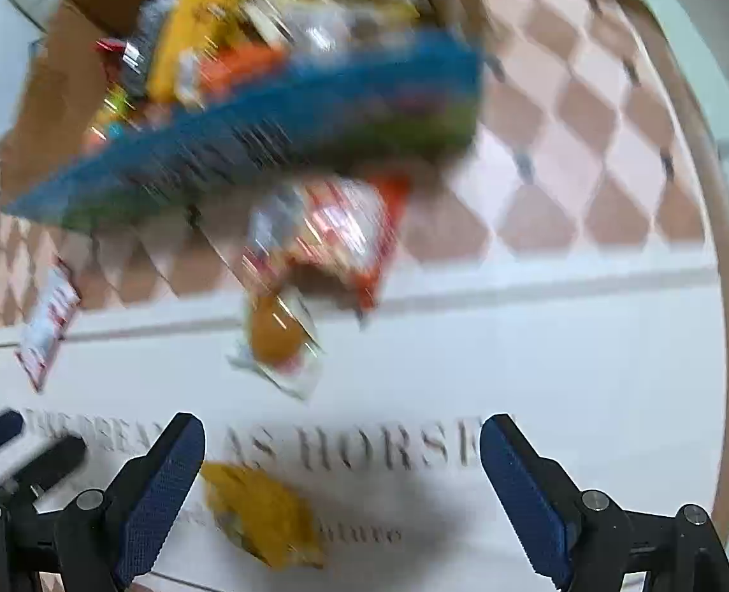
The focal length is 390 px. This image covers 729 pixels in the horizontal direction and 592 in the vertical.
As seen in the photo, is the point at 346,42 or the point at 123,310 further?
the point at 123,310

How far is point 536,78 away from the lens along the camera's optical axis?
0.234 meters

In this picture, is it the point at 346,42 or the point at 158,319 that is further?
the point at 158,319

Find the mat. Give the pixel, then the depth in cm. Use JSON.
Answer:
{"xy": [566, 363], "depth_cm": 21.4}

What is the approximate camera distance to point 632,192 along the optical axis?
21.6 centimetres

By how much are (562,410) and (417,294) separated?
11.6cm

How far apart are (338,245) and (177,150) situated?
0.345 ft

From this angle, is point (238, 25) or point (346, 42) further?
point (238, 25)

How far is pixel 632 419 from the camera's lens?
0.201 metres

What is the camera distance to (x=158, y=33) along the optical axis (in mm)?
250

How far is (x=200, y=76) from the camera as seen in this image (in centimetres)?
23.4

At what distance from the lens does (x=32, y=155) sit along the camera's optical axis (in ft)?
0.720

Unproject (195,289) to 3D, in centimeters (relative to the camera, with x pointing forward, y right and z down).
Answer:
(26.5, -12.1, -0.5)

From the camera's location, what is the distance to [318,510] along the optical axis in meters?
0.232

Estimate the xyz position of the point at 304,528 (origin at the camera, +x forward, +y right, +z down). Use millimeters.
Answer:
(226, -38, 153)

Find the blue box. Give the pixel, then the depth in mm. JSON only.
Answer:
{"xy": [280, 134], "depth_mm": 197}

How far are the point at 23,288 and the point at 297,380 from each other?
0.345m

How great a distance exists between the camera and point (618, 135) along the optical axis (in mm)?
220

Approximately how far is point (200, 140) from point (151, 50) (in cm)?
17.0
